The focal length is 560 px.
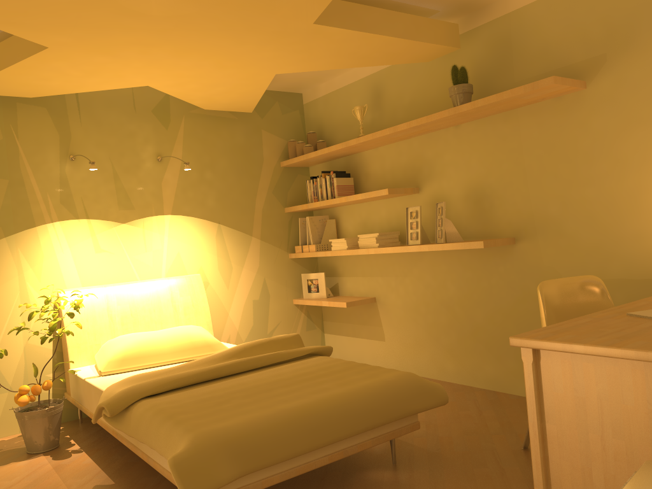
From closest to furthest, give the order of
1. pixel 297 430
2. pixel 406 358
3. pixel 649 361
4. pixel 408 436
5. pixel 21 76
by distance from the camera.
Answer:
pixel 649 361
pixel 297 430
pixel 408 436
pixel 21 76
pixel 406 358

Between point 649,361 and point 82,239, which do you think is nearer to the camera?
point 649,361

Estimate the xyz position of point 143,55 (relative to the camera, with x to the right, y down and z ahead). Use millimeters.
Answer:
(-989, -1027, 3061)

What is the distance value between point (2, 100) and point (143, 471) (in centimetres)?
255

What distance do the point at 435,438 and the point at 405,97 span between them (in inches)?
93.0

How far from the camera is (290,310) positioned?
490 cm

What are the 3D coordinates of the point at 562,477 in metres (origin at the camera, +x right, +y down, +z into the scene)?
(0.69, 0.68, 1.65)

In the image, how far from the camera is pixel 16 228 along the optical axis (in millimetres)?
3691

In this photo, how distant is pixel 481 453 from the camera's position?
8.71 feet

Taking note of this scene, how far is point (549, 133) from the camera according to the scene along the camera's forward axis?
318cm

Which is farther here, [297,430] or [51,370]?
[51,370]

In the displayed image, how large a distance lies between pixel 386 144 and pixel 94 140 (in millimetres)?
2113

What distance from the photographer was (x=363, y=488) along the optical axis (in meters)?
2.39

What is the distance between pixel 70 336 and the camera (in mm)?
3689

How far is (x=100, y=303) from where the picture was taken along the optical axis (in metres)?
3.87

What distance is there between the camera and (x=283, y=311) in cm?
486

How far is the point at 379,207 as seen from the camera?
172 inches

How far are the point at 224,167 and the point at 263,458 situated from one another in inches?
117

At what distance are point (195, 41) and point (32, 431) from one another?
235cm

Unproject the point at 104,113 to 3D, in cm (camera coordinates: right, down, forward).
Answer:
(-159, -94, 406)

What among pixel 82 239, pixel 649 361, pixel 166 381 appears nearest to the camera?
pixel 649 361

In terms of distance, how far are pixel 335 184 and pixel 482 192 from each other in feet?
4.04

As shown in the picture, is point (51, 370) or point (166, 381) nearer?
point (166, 381)
